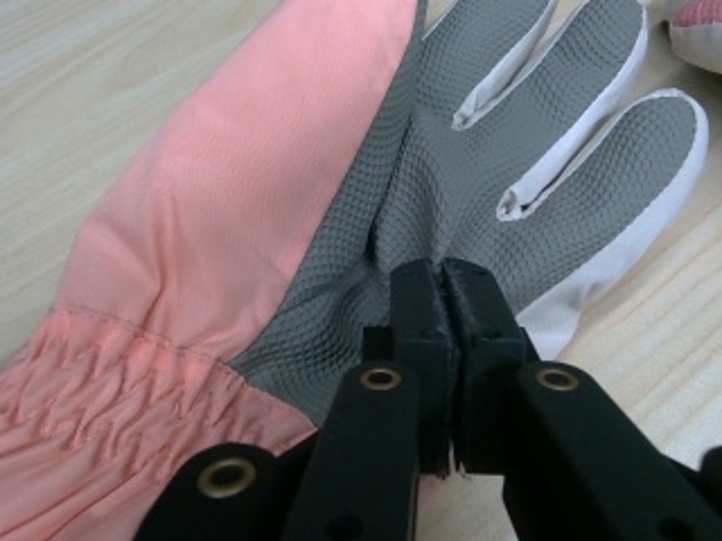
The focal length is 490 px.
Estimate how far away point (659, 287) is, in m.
0.131
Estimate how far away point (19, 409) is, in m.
0.100
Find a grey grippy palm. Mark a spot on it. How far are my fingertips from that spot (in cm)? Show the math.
Where the fingertips would meet: at (436, 303), depth ≈ 11.4 cm
Grey grippy palm: at (436, 167), depth ≈ 11.8 cm
Ahead = object depth − fingertip depth = 11.8 − 11.4 = 0.4 cm
Right of the fingertips ≈ 0.0 cm
Down from the fingertips ≈ -3.2 cm
Total distance = √(ahead² + right² + down²) = √(0.4² + 0.0² + (-3.2)²) = 3.2 cm
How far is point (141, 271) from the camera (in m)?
0.113
